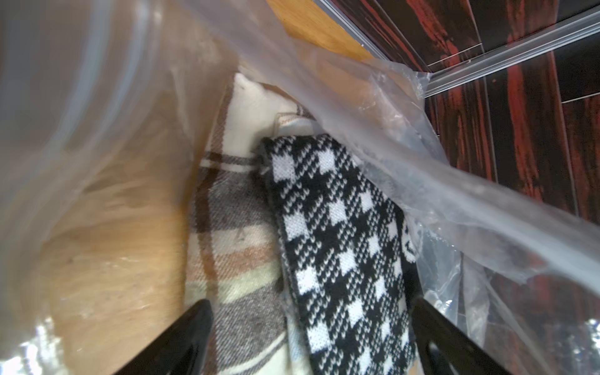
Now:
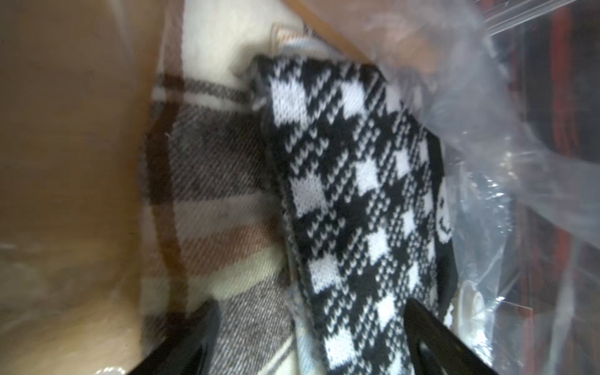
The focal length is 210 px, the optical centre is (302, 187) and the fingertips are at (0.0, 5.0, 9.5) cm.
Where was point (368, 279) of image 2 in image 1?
[340, 286]
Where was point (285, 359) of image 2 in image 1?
[279, 349]
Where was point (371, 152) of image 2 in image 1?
[340, 195]
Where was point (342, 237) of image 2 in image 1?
[319, 255]
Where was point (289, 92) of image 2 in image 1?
[283, 161]
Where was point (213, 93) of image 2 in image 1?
[239, 163]
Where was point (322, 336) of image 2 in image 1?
[305, 327]
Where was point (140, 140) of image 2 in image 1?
[193, 192]
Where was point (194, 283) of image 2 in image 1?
[222, 284]
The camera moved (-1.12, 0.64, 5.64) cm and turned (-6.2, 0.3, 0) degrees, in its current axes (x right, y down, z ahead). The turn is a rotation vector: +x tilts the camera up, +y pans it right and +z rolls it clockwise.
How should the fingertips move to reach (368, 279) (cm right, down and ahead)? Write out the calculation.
In image 1: (340, 286)
Lens distortion: small
With the camera's turn undone = (340, 286) rotated by (6.2, -0.3, 0) degrees = (337, 259)
Parallax in x = 337 - 368 = -31 px
Pixels from centre = 337 - 302 = 35 px
Depth = (focal length * move right - pixels from centre * move ahead) / parallax = (210 * (-1.12) - 35 * 5.64) / (-31) = (-235.2 - 197.4) / (-31) = -432.6 / (-31) = 14.0 cm
Right of the camera ≈ 4.3 cm
Down from the camera ≈ 5.7 cm
Offset = (right, down, depth) - fingertips = (4.3, 5.7, 14.0) - (0.0, 5.0, 9.5) = (4.3, 0.7, 4.5) cm
Would the fingertips close on that exact spot? no
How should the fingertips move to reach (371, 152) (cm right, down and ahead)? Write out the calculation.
In image 1: (340, 195)
Lens distortion: small
With the camera's turn undone = (340, 195) rotated by (6.2, -0.3, 0) degrees = (339, 172)
Parallax in x = 339 - 371 = -32 px
Pixels from centre = 339 - 302 = 37 px
Depth = (focal length * move right - pixels from centre * move ahead) / parallax = (210 * (-1.12) - 37 * 5.64) / (-32) = (-235.2 - 208.68) / (-32) = -443.88 / (-32) = 13.9 cm
Right of the camera ≈ 4.5 cm
Down from the camera ≈ -2.1 cm
Offset = (right, down, depth) - fingertips = (4.5, -2.1, 13.9) - (0.0, 5.0, 9.5) = (4.5, -7.1, 4.4) cm
Would the fingertips close on that exact spot? no
